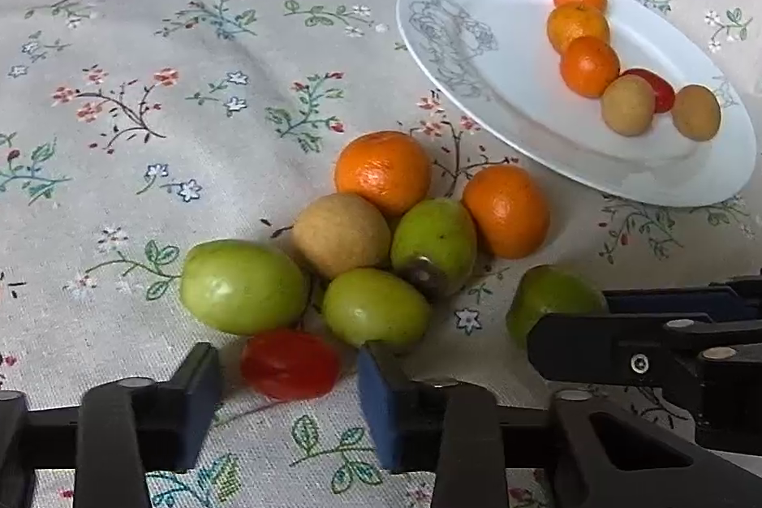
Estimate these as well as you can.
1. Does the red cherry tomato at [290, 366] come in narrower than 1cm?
no
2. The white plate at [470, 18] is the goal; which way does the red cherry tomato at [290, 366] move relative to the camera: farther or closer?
farther
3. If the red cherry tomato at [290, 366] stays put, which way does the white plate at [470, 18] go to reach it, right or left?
left
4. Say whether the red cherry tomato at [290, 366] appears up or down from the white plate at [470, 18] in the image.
down
